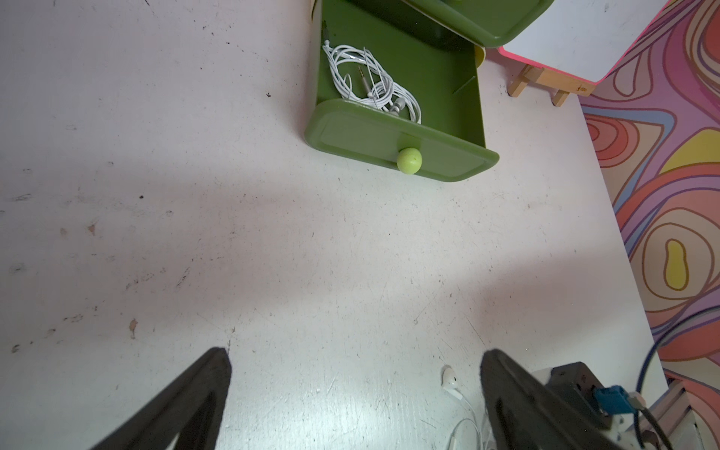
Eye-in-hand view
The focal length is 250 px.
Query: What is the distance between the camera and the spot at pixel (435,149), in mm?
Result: 235
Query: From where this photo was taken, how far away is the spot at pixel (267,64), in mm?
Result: 237
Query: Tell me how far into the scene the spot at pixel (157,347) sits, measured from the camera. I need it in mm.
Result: 157
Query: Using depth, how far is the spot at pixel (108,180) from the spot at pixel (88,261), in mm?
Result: 50
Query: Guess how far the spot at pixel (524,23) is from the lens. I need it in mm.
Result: 250
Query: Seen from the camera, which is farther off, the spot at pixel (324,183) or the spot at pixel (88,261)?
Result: spot at pixel (324,183)
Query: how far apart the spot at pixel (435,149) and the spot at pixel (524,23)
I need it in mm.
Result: 155
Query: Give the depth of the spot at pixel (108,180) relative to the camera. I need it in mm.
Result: 165
